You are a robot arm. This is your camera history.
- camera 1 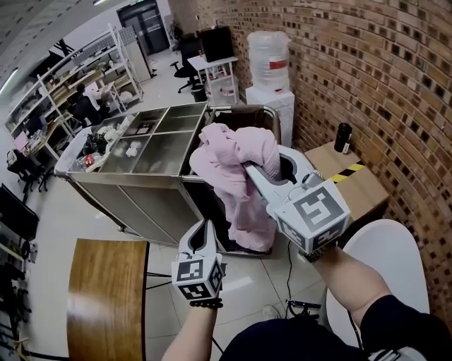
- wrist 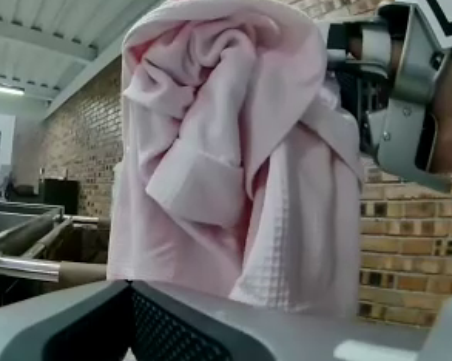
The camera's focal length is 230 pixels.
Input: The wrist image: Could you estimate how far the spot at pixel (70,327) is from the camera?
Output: about 5.6 centimeters
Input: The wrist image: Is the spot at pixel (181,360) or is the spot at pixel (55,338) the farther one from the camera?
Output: the spot at pixel (181,360)
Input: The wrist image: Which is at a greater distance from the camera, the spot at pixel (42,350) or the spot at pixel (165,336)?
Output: the spot at pixel (165,336)
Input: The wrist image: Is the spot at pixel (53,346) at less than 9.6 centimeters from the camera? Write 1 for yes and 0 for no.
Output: 1
